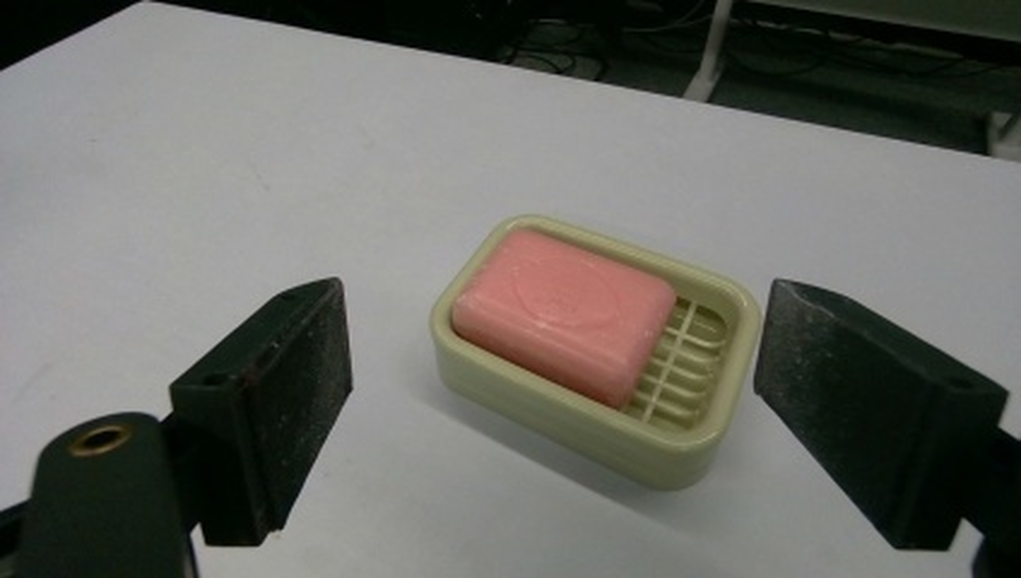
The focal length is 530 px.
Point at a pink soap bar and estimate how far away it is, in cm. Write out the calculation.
Pixel: (557, 307)
Endpoints: (477, 272), (650, 349)
Apparent size = sqrt((650 - 477)**2 + (349 - 272)**2) = 189 px
True size ~ 7.5 cm
Distance from the camera = focal length * true size / apparent size = 530 * 7.5 / 189 = 21.0 cm
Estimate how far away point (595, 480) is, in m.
0.203
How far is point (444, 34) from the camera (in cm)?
154.5
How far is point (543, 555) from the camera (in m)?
0.188
